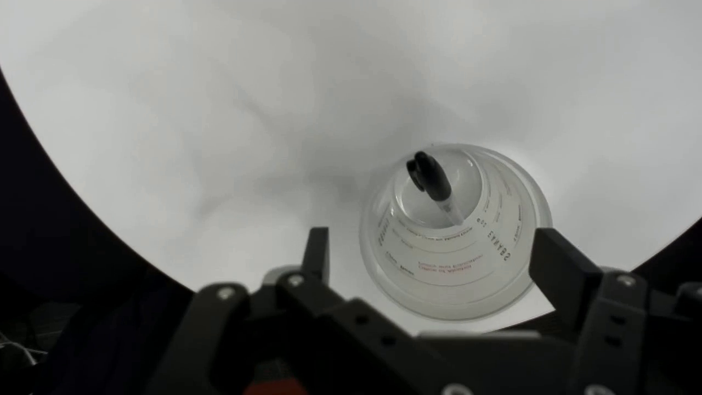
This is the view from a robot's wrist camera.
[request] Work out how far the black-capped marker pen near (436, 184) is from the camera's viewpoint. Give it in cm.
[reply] ~20.0 centimeters
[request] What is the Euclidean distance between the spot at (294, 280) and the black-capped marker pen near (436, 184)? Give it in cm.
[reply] ~10.7 centimeters
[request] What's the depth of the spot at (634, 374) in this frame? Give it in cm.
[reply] ~7.4 centimeters
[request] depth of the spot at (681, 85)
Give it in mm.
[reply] ~267 millimeters
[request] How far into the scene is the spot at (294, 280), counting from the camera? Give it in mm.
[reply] ~116 millimeters
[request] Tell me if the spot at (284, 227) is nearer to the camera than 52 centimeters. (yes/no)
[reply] Yes
